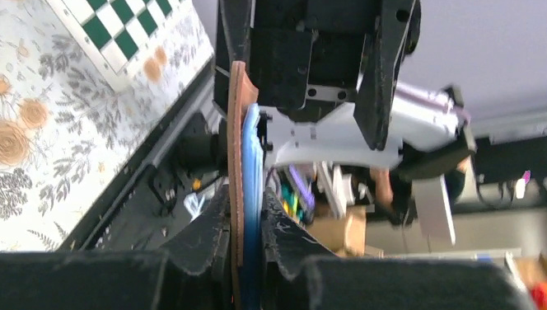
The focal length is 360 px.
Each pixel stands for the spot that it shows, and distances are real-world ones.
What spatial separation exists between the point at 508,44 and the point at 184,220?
0.670m

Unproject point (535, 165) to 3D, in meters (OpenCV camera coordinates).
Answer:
(0.615, 0.024, 0.867)

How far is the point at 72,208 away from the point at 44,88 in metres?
0.129

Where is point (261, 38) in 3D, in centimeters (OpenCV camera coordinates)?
(-0.8, -7.4, 22.3)

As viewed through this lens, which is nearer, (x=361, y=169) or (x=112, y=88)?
(x=112, y=88)

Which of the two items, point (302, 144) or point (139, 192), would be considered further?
point (302, 144)

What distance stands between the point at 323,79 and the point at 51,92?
29.5cm

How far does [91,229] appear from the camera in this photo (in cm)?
38.2

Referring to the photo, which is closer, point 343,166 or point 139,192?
point 139,192

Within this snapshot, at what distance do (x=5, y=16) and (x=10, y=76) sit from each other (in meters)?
0.062

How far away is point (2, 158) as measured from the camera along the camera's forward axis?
30.3 centimetres

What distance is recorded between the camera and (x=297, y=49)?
0.224m

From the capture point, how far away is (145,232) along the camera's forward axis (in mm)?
456

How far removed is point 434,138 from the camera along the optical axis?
45.9 cm

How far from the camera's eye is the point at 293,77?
229 millimetres

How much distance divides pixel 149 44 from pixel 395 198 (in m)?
1.308

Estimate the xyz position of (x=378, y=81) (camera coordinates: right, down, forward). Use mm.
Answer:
(53, -37, 181)

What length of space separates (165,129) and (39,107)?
0.683 ft

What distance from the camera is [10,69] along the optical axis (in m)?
0.322

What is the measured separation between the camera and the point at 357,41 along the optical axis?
0.763 feet

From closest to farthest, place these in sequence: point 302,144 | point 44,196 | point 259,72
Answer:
point 259,72 → point 44,196 → point 302,144

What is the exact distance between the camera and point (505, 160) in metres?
0.889

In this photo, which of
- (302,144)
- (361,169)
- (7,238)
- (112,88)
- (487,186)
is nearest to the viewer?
(7,238)
